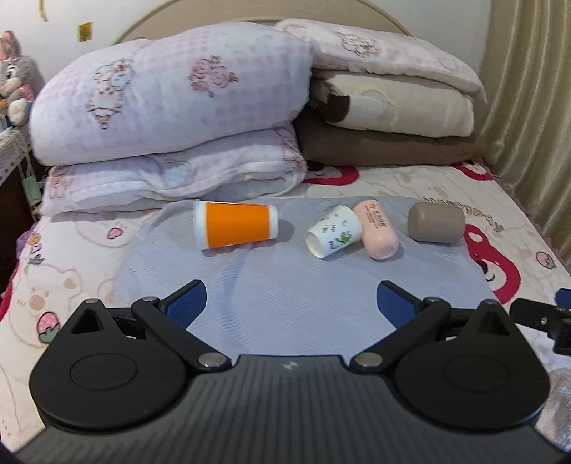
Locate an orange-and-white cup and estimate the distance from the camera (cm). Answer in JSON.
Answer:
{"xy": [235, 224], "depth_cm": 42.9}

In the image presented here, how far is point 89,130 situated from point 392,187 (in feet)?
2.35

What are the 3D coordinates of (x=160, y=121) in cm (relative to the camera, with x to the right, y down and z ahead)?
(-23.7, -18.5, 42.7)

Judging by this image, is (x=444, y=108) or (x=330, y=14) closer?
(x=444, y=108)

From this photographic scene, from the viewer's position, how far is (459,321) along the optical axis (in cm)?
8.0

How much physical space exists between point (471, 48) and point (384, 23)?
0.57 meters

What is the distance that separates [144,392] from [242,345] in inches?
12.49

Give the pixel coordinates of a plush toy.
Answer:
(14,82)

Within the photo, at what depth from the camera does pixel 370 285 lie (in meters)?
0.41

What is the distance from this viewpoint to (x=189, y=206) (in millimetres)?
535

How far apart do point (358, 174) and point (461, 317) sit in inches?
25.60

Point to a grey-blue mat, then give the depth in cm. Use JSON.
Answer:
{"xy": [285, 286], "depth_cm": 41.1}

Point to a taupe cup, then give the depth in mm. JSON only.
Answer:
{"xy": [435, 222], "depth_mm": 451}

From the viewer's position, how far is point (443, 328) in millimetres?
81

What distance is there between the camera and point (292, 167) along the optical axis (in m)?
0.57

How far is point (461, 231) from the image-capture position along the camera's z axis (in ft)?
1.46

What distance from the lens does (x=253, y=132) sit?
53.2 centimetres

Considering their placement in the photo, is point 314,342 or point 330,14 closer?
point 314,342

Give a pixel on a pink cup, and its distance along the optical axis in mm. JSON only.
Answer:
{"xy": [376, 229], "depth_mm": 433}

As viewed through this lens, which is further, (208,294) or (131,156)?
(131,156)

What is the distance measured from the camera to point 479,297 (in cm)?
38.4

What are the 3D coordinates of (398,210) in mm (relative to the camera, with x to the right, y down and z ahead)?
(245, -27, 558)
